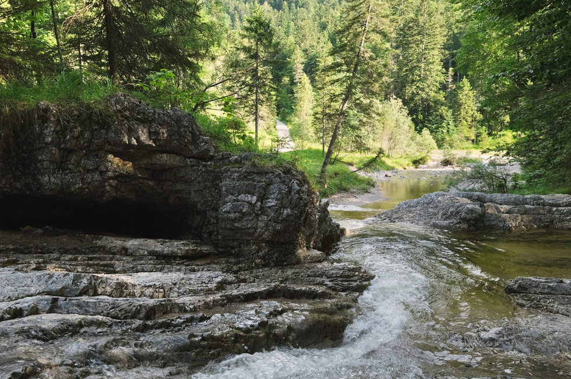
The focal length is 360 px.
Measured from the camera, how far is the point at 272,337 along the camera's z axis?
16.1 feet

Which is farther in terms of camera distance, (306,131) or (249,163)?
(306,131)

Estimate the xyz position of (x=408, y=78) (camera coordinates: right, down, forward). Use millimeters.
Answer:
(22578, -20421, 72737)

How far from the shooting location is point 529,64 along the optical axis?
10480mm

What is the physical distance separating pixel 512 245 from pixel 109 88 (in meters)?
13.3

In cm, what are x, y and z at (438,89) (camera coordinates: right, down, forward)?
(2948, -1920, 7654)

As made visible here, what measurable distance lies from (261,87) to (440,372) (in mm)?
25102

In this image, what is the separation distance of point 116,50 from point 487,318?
1081 centimetres

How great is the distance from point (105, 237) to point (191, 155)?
2433mm

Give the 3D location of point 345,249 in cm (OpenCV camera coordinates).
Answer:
(178, 190, 1130)

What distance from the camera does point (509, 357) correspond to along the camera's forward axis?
5.19 meters

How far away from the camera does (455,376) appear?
4605 millimetres

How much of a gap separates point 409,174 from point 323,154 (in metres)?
11.8

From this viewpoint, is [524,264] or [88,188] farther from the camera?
[524,264]

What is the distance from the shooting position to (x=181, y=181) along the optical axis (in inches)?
298

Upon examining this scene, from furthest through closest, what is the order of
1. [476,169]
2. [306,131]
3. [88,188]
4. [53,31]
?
[306,131] > [476,169] > [53,31] > [88,188]

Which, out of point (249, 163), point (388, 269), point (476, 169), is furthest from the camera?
point (476, 169)

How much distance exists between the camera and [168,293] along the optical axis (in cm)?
523

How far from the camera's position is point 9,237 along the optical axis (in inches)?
239

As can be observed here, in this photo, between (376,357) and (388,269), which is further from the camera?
(388,269)

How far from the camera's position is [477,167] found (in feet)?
84.9

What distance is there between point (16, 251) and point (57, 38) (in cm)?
612

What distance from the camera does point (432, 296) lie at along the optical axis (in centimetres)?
799
